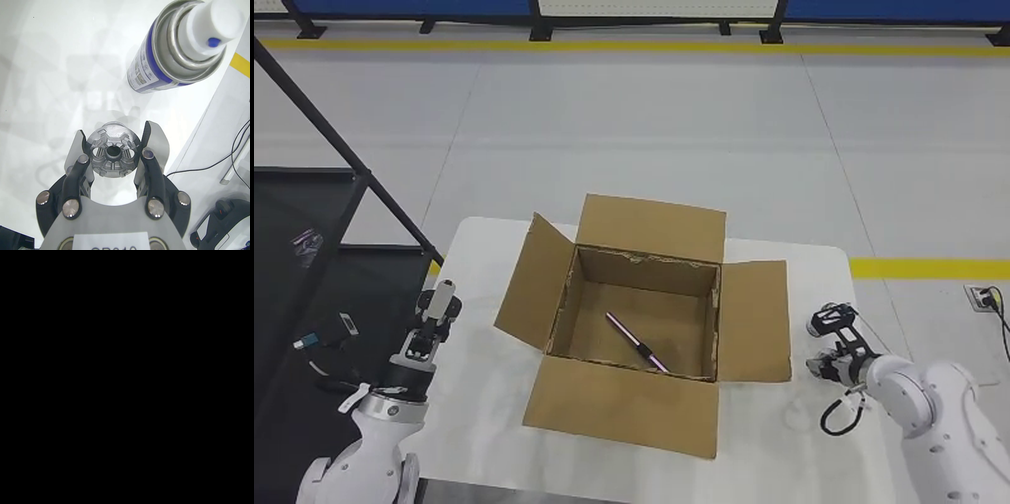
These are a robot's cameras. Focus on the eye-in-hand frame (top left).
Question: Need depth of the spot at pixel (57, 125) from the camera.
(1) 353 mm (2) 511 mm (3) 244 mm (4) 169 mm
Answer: (4) 169 mm

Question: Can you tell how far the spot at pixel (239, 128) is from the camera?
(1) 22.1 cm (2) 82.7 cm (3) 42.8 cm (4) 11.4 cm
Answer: (2) 82.7 cm

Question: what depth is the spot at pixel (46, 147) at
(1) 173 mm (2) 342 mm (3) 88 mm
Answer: (1) 173 mm

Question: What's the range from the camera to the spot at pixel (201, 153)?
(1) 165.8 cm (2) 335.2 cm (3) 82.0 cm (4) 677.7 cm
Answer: (3) 82.0 cm

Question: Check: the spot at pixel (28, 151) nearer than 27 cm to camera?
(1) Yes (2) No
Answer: (1) Yes

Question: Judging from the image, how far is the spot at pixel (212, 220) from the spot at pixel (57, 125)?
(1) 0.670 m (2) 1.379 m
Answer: (2) 1.379 m

